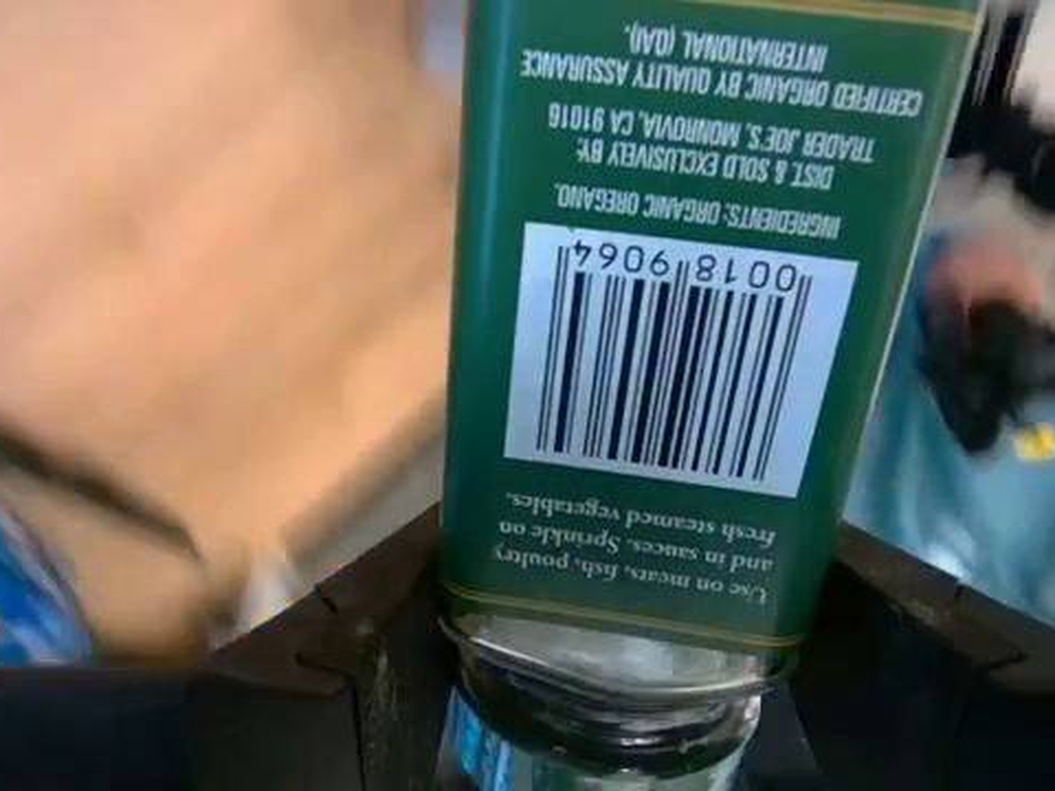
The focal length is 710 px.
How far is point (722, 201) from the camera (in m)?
0.06
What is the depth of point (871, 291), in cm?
6.4
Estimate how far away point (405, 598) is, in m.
0.07
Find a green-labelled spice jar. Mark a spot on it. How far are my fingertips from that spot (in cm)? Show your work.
Where the fingertips would meet: at (603, 525), depth ≈ 11.0 cm
Green-labelled spice jar: at (675, 330), depth ≈ 6.7 cm
Ahead = object depth − fingertip depth = 6.7 − 11.0 = -4.3 cm
Right of the fingertips ≈ 0.3 cm
Down from the fingertips ≈ -2.6 cm
Straight-line distance = √(ahead² + right² + down²) = √((-4.3)² + 0.3² + (-2.6)²) = 5.0 cm
